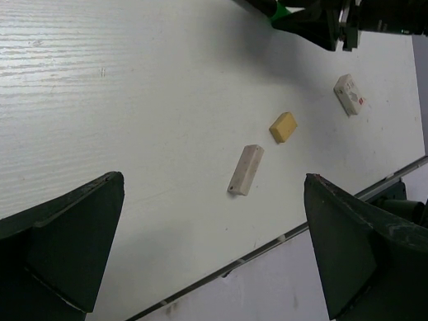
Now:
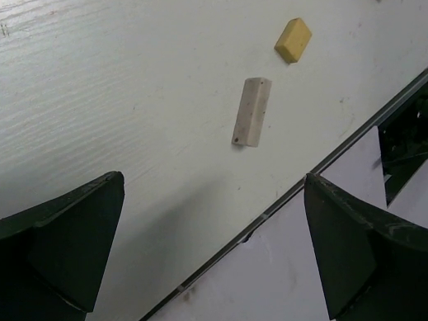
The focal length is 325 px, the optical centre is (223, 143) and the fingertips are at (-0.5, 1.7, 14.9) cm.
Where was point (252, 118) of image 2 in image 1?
[246, 173]
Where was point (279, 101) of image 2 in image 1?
[268, 168]
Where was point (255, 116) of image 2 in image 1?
[248, 172]
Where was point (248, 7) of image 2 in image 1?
[254, 97]
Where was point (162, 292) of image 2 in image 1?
[147, 302]
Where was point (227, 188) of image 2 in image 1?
[216, 226]
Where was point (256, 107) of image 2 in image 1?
[251, 165]
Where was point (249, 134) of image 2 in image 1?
[242, 184]
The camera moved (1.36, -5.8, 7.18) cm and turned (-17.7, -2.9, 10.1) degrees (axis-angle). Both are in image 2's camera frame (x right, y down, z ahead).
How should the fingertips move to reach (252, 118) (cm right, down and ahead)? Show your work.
In image 1: (246, 173)
Lens distortion: small
Corrected for the turn = (246, 173) rotated by (17.7, 2.9, -10.1) degrees = (259, 66)
Disparity in y = 66 − 118 = -52 px
Pixels from centre = 66 − 143 = -77 px
Depth = (focal length × move down − pixels from centre × move ahead) / disparity = (325 × (-5.8) − (-77) × 7.18) / (-52) = (-1885 − (-552.86)) / (-52) = -1332.14 / (-52) = 25.6 cm
Right of the camera = (x − centre x) × depth / focal length = (252 − 223) × 25.6 / 325 = 2.3 cm
Down from the camera = (y − centre y) × depth / focal length = (118 − 143) × 25.6 / 325 = -2.0 cm
Offset = (right, down, depth) − fingertips = (2.3, -2.0, 25.6) − (-0.5, 1.7, 14.9) = (2.8, -3.7, 10.7) cm
If I closed now, would that point be between the fingertips? no
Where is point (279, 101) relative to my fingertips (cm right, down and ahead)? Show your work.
In image 1: (268, 168)
Lens distortion: small
Corrected for the turn = (268, 168) rotated by (17.7, 2.9, -10.1) degrees = (281, 56)
Disparity in y = 56 − 101 = -45 px
Pixels from centre = 56 − 143 = -87 px
Depth = (focal length × move down − pixels from centre × move ahead) / disparity = (325 × (-5.8) − (-87) × 7.18) / (-45) = (-1885 − (-624.66)) / (-45) = -1260.34 / (-45) = 28.0 cm
Right of the camera = (x − centre x) × depth / focal length = (279 − 223) × 28.0 / 325 = 4.8 cm
Down from the camera = (y − centre y) × depth / focal length = (101 − 143) × 28.0 / 325 = -3.6 cm
Offset = (right, down, depth) − fingertips = (4.8, -3.6, 28.0) − (-0.5, 1.7, 14.9) = (5.3, -5.3, 13.1) cm
If I closed now, would that point be between the fingertips? no
